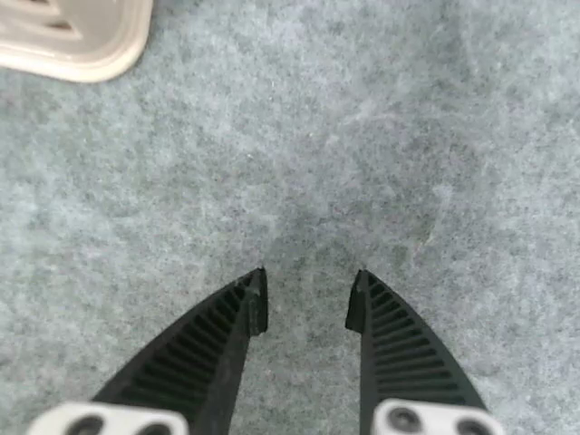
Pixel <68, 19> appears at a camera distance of 8.9 cm.
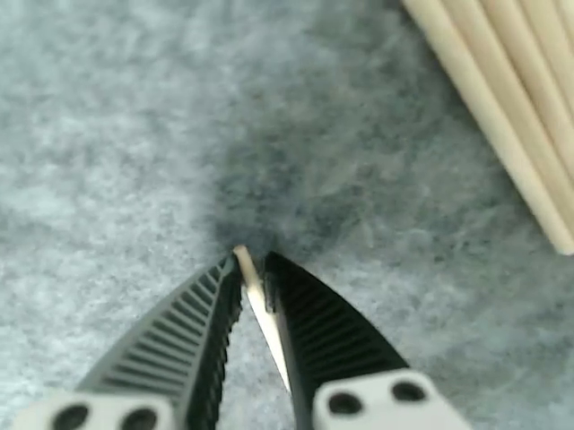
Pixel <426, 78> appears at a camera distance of 7.8 cm.
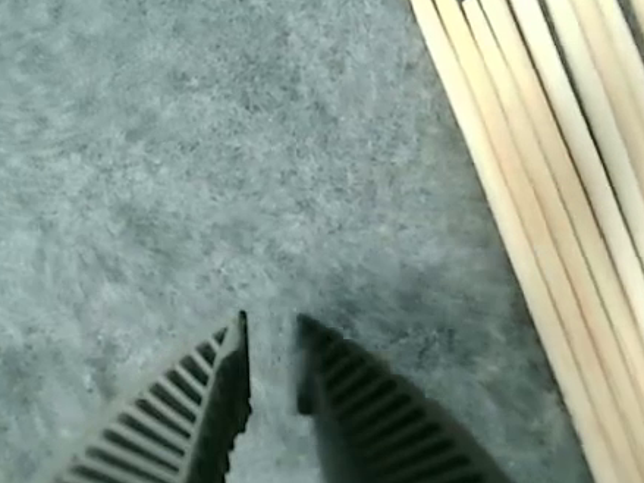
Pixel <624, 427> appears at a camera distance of 15.1 cm.
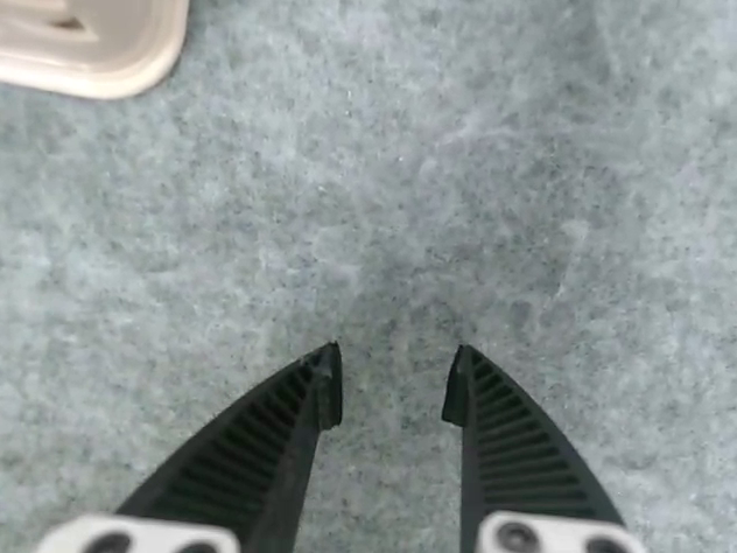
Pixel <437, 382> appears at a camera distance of 13.8 cm.
